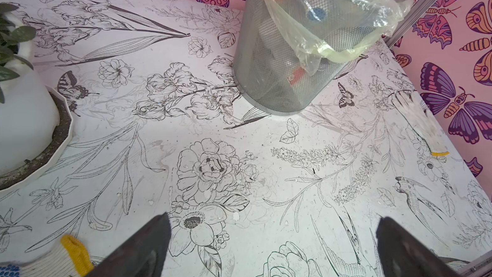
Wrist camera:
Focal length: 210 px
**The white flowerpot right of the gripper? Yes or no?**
No

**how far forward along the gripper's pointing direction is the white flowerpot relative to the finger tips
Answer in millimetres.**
Approx. 153 millimeters.

